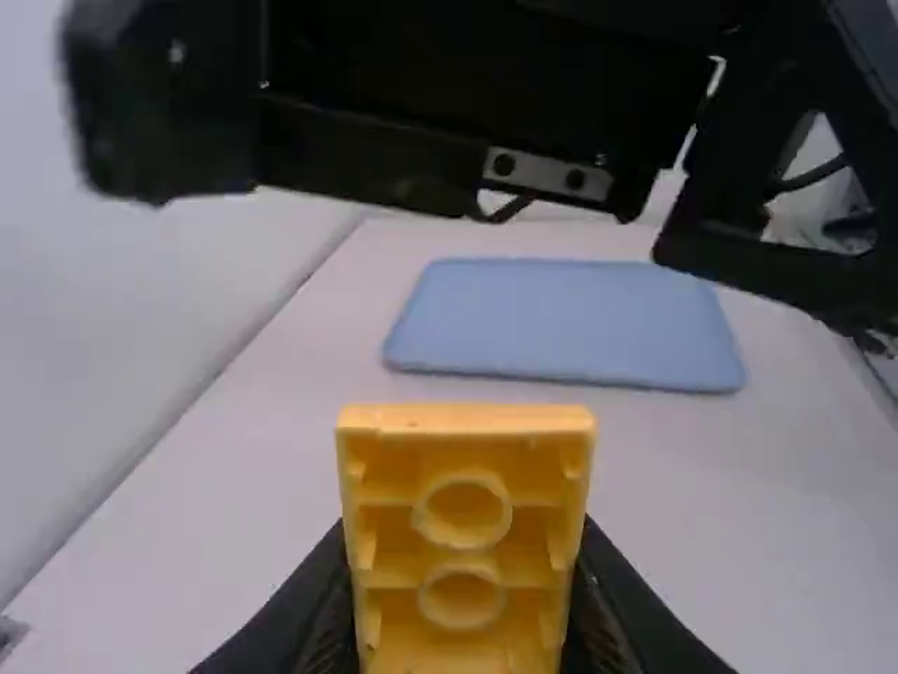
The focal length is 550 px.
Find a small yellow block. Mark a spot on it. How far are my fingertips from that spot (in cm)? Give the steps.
Where the fingertips would meet: at (463, 541), depth ≈ 9.5 cm
Small yellow block: at (466, 494), depth ≈ 7.3 cm
Ahead = object depth - fingertip depth = 7.3 - 9.5 = -2.2 cm
Right of the fingertips ≈ 0.0 cm
Down from the fingertips ≈ -1.4 cm
Distance = √(ahead² + right² + down²) = √((-2.2)² + 0.0² + (-1.4)²) = 2.6 cm
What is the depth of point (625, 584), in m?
0.067
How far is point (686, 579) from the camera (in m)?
0.379
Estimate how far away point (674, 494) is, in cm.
44.1
